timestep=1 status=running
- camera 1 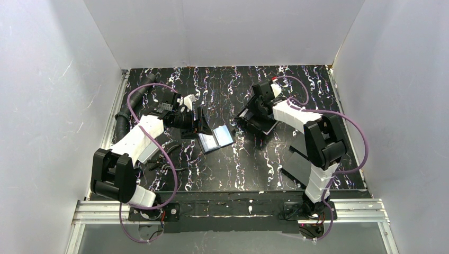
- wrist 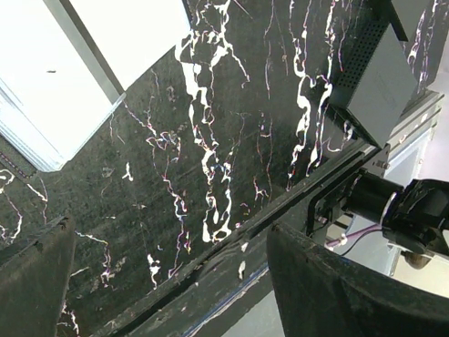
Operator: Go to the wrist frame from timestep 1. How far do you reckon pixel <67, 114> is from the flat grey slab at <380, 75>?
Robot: 382mm.
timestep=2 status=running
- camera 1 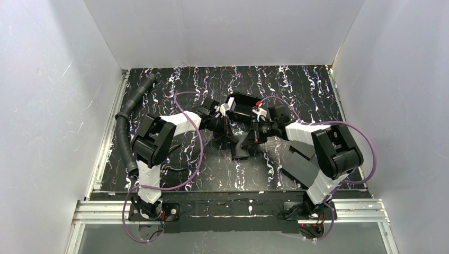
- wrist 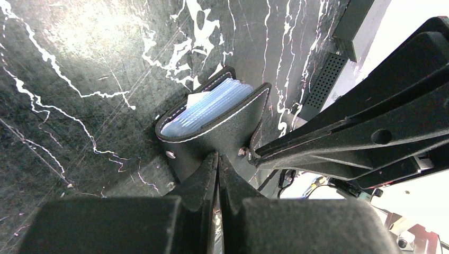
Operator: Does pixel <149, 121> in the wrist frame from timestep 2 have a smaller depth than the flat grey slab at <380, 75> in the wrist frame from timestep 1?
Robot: Yes.
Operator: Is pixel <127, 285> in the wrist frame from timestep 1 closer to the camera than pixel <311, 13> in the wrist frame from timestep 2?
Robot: No.
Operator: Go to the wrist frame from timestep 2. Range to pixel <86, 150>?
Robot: 107mm.
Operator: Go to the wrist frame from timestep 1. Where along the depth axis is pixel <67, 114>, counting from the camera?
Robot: 207mm.
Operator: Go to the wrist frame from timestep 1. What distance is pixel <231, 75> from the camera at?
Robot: 325mm.
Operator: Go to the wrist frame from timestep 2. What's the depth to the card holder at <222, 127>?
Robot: 135mm.
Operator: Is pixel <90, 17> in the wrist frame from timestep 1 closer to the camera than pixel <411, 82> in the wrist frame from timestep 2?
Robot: No.
